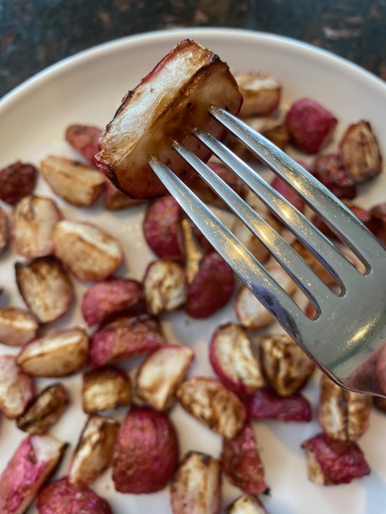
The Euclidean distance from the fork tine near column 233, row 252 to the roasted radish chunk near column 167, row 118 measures 1 in.
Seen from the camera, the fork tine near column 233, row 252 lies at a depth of 4 in.
